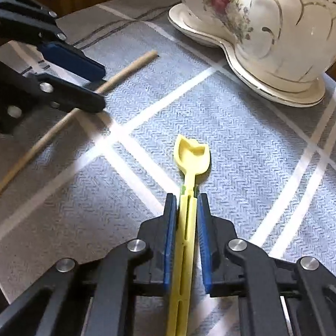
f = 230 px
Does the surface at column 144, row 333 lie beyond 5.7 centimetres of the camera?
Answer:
Yep.
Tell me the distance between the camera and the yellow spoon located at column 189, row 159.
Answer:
14.8 centimetres.
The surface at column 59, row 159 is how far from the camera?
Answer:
14.4 centimetres.
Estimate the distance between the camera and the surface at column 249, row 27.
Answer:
13.3 centimetres.
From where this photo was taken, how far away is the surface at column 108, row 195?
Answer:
13.6 centimetres.
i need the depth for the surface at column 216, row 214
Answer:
13.4 centimetres.
